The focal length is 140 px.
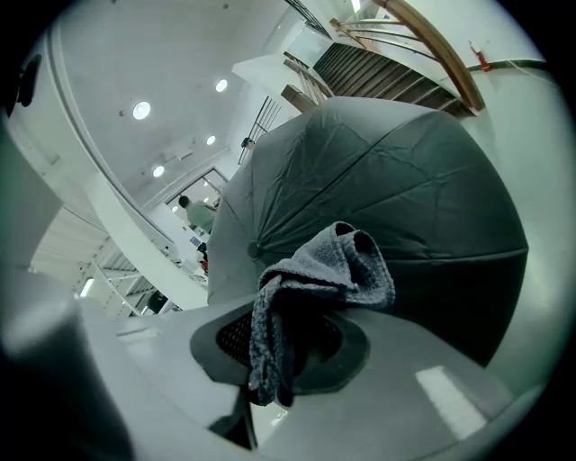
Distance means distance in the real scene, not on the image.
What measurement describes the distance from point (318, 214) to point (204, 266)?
21.457 feet

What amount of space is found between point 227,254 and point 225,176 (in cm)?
840.8

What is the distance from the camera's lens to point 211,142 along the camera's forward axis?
583.3 cm

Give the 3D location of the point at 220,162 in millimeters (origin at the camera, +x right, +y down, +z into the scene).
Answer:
(-3954, -3828, 7198)

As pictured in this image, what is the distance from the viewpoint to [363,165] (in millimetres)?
117

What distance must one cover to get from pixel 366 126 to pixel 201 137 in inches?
318.63

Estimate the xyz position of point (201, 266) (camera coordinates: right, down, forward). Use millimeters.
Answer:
(-3817, 1768, 5397)

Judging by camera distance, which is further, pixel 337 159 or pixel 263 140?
pixel 263 140

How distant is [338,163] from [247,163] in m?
0.197

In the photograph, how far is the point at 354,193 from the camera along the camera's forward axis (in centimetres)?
11.7

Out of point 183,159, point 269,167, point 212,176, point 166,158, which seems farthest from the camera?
point 212,176

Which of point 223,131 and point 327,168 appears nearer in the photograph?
point 327,168

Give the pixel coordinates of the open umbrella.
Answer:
[405, 179]

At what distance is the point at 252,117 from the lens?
17.141 ft

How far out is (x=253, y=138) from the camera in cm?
613.0

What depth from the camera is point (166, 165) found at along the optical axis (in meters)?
4.645

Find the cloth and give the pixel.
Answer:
[315,279]

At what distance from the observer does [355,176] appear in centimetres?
11.9

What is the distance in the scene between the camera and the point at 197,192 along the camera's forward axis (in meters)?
6.514
